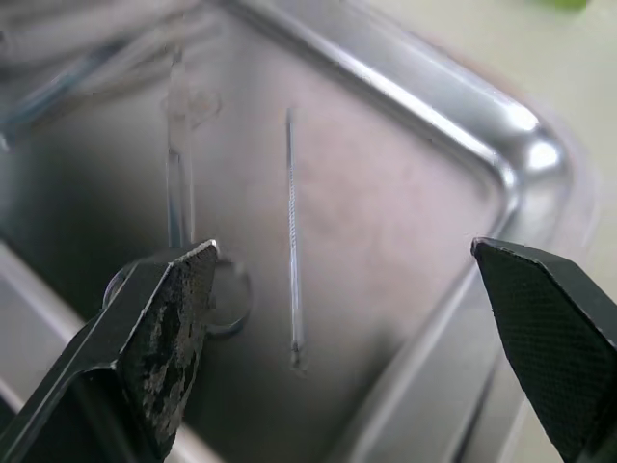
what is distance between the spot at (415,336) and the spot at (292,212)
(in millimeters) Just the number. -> 62
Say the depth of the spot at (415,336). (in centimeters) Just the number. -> 12.8
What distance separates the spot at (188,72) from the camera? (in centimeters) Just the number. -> 17.5
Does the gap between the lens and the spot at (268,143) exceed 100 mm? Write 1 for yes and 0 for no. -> 1
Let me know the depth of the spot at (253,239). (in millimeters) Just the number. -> 135
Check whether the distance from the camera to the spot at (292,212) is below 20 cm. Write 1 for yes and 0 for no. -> 1
